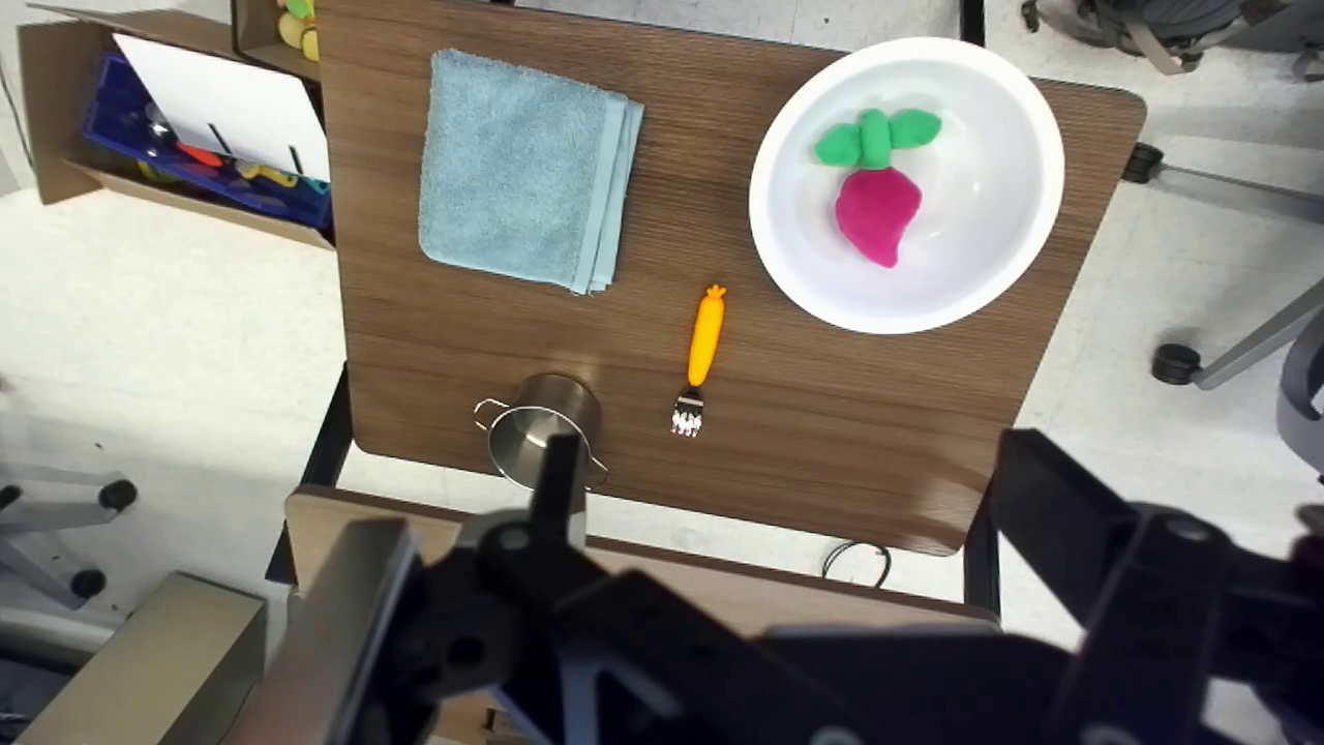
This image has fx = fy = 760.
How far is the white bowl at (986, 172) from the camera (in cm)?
50.8
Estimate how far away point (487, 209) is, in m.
0.617
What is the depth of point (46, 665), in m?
2.264
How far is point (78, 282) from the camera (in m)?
1.603
